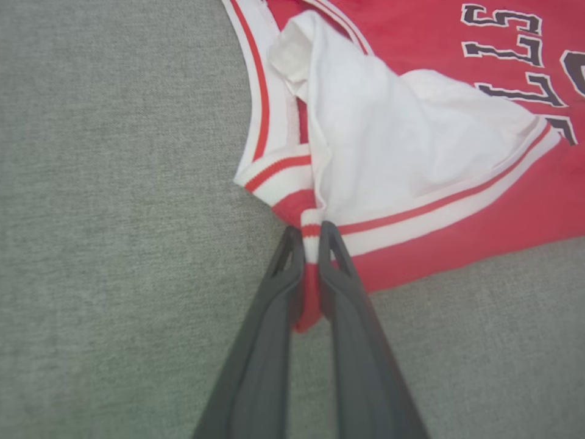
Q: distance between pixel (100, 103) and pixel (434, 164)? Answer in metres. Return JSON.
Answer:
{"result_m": 0.155}
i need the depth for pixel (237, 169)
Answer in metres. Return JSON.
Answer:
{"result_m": 0.137}
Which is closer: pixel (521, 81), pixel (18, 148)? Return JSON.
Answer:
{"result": "pixel (18, 148)"}
